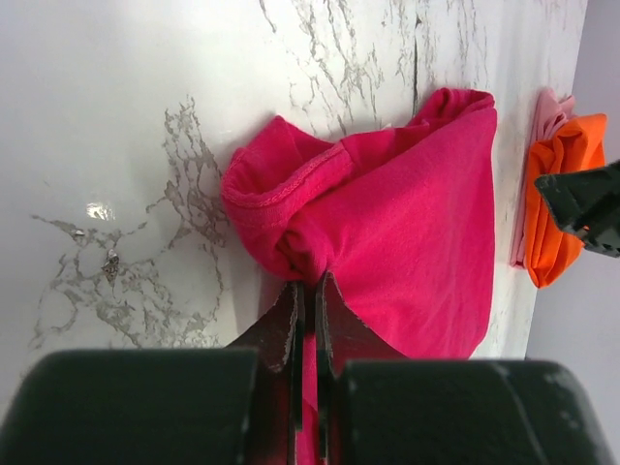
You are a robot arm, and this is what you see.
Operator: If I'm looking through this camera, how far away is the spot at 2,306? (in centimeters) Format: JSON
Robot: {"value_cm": 9.5}
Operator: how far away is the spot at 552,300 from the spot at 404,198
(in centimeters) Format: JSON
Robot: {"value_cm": 71.3}
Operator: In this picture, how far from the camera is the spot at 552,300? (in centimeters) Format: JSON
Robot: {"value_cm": 74.1}
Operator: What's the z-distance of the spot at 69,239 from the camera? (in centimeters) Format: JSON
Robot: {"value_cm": 10.4}
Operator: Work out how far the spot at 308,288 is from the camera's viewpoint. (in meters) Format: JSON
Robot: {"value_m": 0.130}
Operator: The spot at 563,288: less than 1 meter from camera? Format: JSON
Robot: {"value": true}
